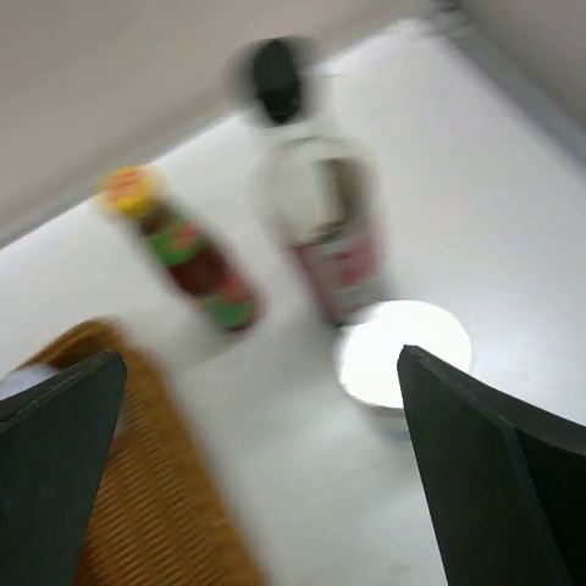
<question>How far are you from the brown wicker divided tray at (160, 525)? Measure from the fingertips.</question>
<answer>10.9 in</answer>
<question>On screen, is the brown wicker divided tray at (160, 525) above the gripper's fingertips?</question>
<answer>no</answer>
